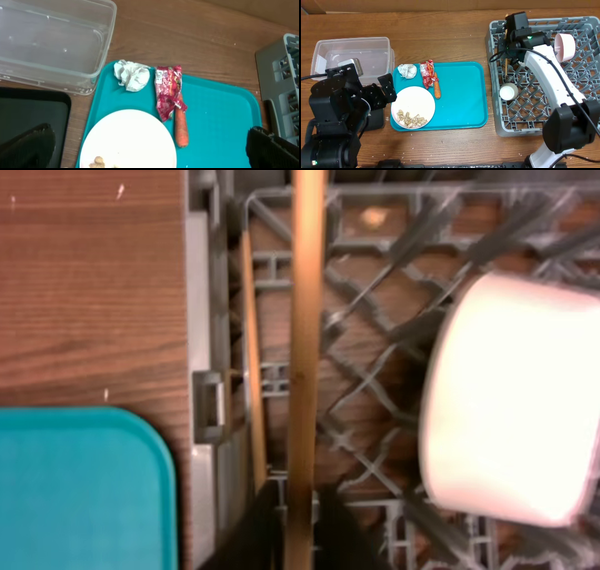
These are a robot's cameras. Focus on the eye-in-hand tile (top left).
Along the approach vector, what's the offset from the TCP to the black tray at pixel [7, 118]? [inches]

8.9 in

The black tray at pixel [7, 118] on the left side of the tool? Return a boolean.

true

